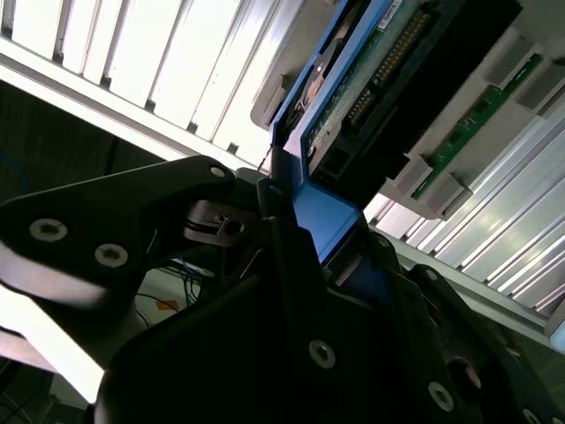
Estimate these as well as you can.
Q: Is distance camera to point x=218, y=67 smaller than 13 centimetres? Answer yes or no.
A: No.
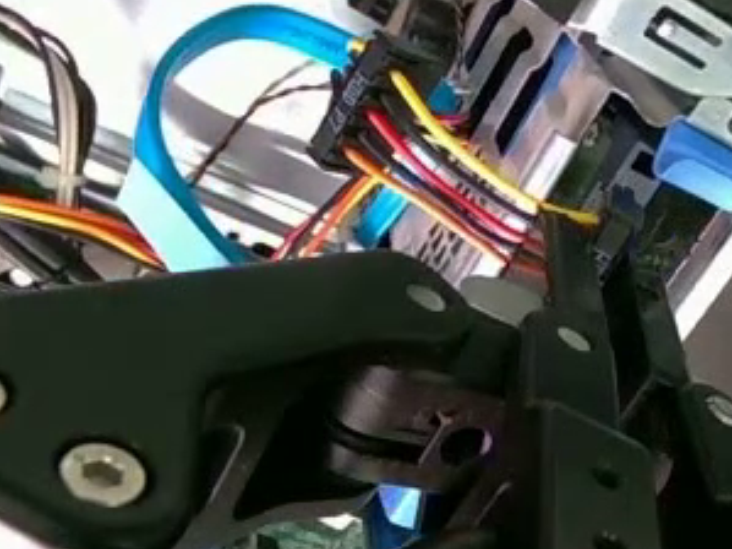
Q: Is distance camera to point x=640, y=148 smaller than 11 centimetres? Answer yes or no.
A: No.
